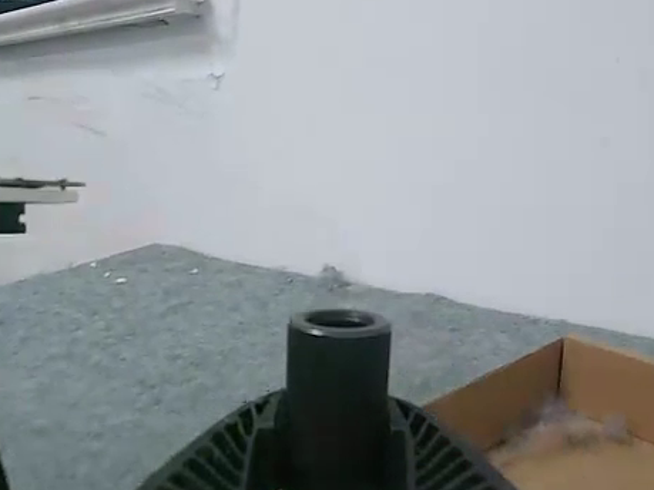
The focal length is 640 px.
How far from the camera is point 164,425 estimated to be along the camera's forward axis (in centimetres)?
36.4

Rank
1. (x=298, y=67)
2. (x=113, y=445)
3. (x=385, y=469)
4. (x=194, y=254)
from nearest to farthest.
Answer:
(x=385, y=469) → (x=113, y=445) → (x=298, y=67) → (x=194, y=254)

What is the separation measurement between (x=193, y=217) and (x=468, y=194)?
1.160ft

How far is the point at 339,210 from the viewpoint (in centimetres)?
60.8

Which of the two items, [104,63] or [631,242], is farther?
[104,63]

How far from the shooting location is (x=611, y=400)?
1.043ft

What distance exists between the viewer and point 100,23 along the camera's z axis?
2.429 ft

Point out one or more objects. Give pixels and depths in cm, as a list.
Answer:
- black sleeve (339,371): 11.0 cm

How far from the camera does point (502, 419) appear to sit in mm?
325

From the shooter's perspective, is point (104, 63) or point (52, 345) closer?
point (52, 345)

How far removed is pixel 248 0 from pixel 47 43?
13.96 inches

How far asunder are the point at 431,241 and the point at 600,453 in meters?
0.27

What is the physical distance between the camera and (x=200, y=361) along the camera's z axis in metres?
0.45

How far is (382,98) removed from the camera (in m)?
0.55

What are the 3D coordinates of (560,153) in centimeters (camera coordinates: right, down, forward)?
(17.0, -6.7, 46.0)

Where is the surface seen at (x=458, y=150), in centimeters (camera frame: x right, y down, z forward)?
(10.5, -7.6, 51.3)

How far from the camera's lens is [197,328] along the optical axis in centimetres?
51.2

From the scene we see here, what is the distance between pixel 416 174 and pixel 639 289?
0.654ft
